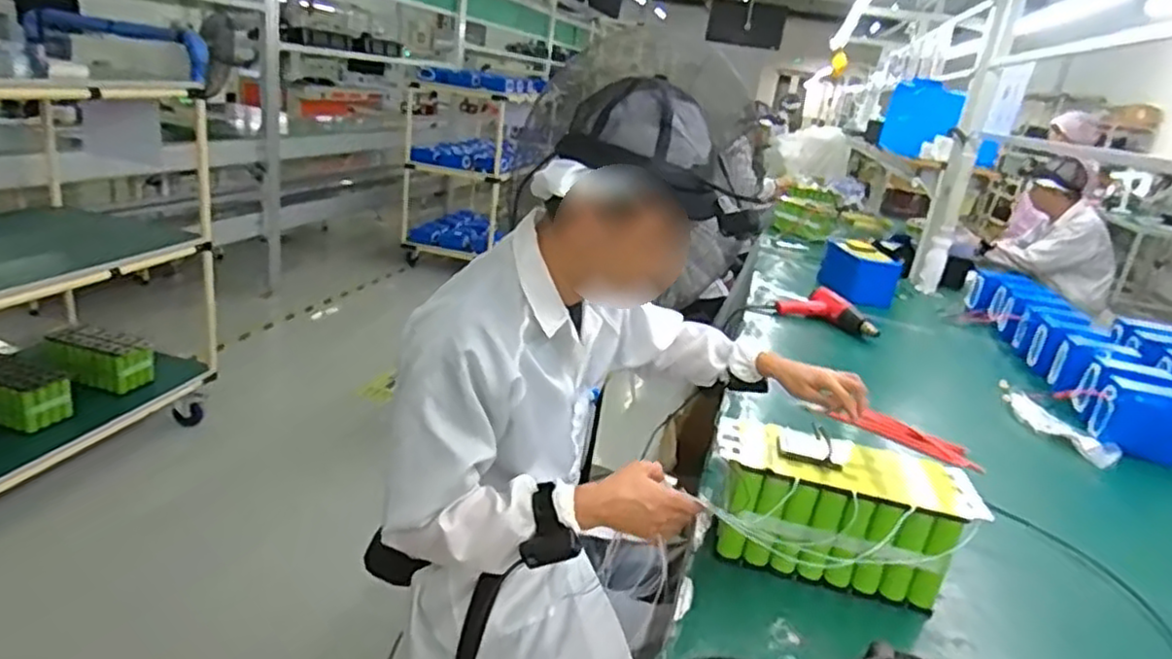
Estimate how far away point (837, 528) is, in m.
0.85
